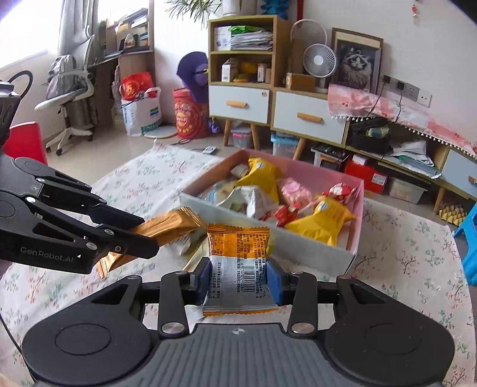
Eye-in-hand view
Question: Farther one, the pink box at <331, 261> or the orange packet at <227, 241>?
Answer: pink box

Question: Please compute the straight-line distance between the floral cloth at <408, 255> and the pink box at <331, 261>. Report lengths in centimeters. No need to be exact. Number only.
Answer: 17

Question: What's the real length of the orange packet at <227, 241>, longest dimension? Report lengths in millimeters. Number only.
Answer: 40

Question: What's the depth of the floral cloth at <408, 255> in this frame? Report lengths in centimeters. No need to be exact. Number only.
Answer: 27

